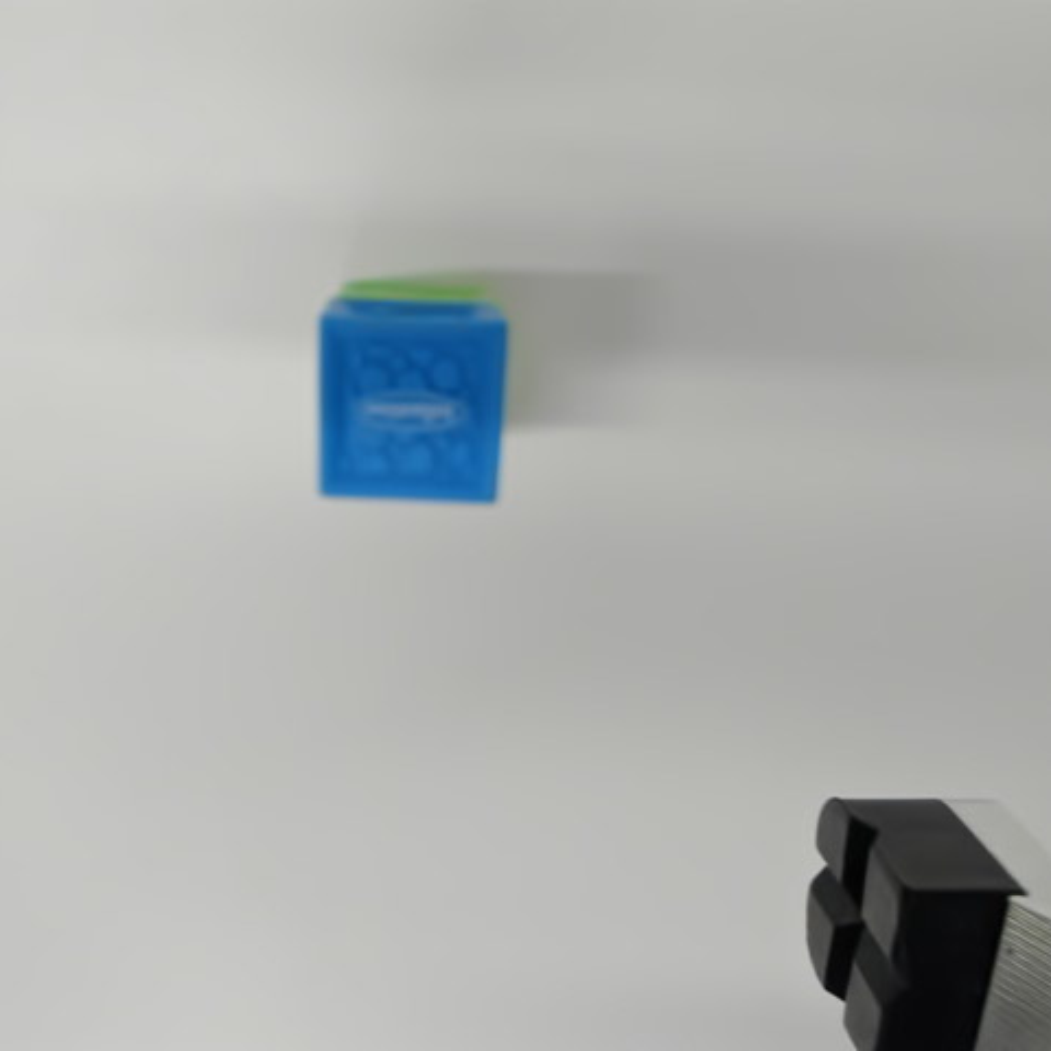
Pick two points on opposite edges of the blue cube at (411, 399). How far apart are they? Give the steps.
Physical span ≈ 5.2 cm
Opposite edges: (323, 397), (502, 402)
Span in the image = sqrt((502 - 323)^2 + (402 - 397)^2) = 179 px
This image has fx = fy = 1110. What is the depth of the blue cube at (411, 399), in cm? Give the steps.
Depth = focal length * physical span / span in the image = 1110 * 5.2 / 179 = 32.2 cm
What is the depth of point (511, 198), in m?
0.40
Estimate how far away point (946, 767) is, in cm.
46.0
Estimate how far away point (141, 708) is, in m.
0.46
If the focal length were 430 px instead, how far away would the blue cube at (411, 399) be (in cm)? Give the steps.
Depth = focal length * physical span / span in the image = 430 * 5.2 / 179 = 12.5 cm
